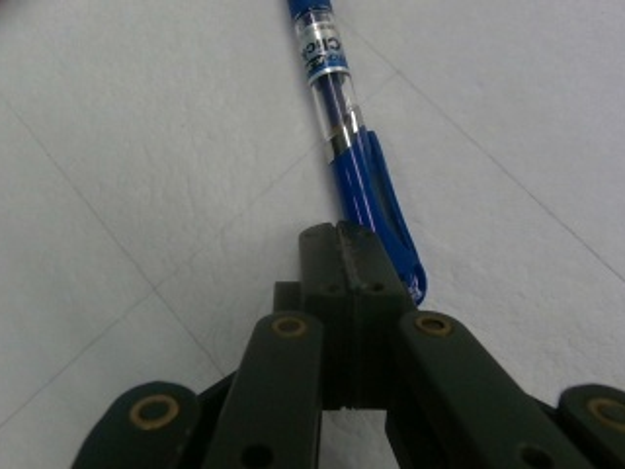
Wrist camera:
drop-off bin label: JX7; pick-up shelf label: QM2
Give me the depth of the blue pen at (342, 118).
11.7 centimetres
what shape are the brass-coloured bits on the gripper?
round, like rings
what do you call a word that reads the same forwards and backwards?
it's called a palindrome, like 'level'.
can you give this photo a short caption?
a gripper reaching over a blue pen
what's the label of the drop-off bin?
JX7
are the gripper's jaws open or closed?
the jaws are closed, with their tips together.
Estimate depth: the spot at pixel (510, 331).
11.2 centimetres
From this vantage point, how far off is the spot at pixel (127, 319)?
11.7 centimetres
